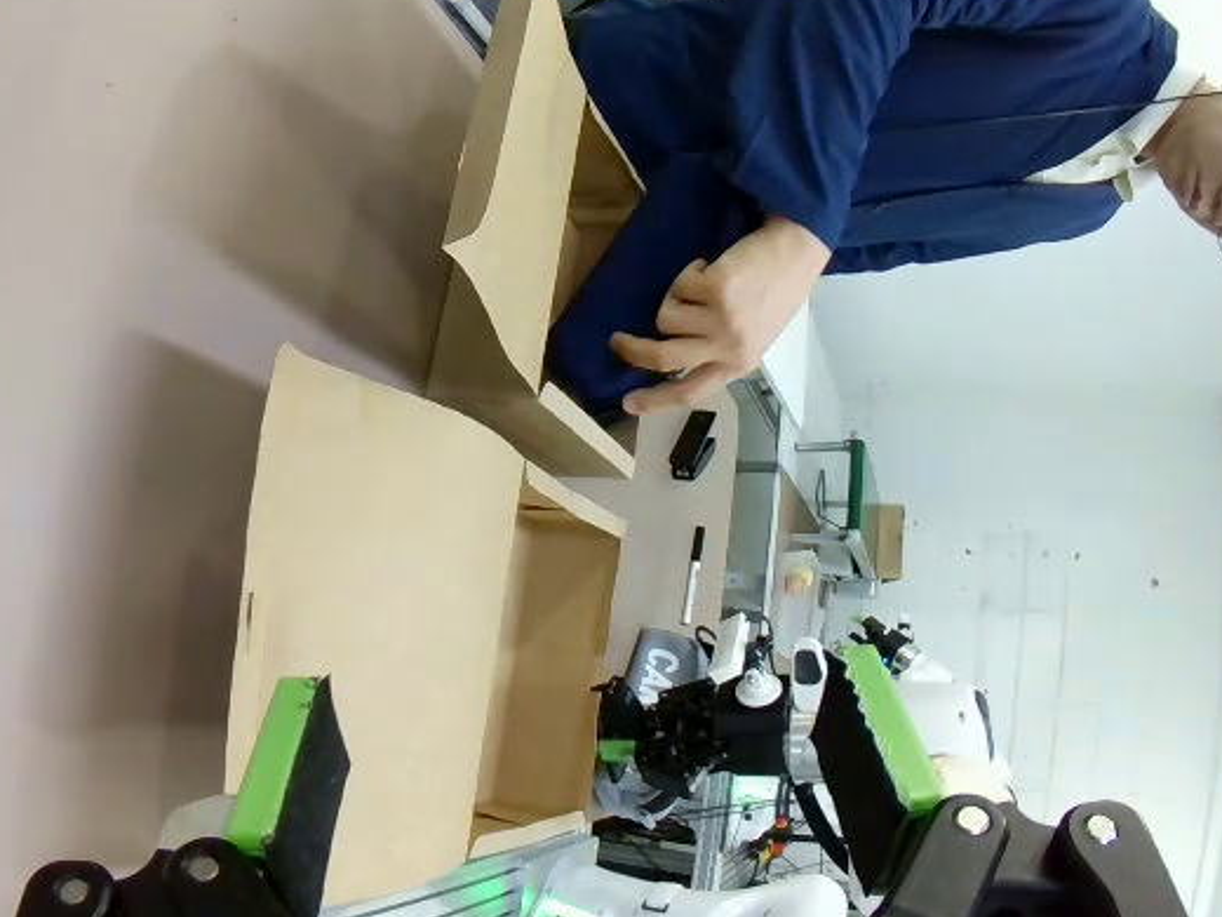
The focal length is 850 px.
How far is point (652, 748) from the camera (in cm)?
72.6
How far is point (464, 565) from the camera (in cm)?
45.1
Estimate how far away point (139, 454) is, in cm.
36.3
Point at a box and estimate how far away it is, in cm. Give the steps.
Position in the image: (426, 570)
Edge pixels: (389, 893), (451, 412)
Span in pixels = sqrt((451 - 389)**2 + (893 - 412)**2) = 485 px
Physical span ~ 24.5 cm
Distance = focal length * physical span / span in pixels = 850 * 24.5 / 485 = 42.9 cm
